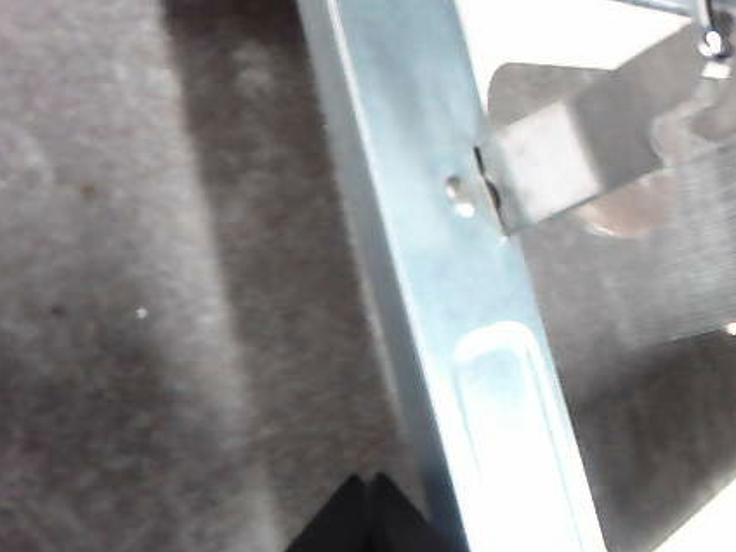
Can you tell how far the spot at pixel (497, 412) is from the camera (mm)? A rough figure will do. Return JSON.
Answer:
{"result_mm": 106}
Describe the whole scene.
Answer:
A shiny metal bar runs at a slant through the view, with a flat metal bracket joined to its right side. A mottled grey-brown surface with darker, shadowy bands lies to the left. Dark gripper tips poke in at the bottom edge, and there are very bright patches on the right.
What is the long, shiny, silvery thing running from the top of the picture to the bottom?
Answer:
A metal bar or frame piece
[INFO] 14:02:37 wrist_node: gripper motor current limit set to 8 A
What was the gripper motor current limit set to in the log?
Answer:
The gripper motor current limit was set to 8 A.
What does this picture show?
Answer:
It shows a close view of a shiny metal frame piece with a bracket attached, above a mottled grey-brown surface.
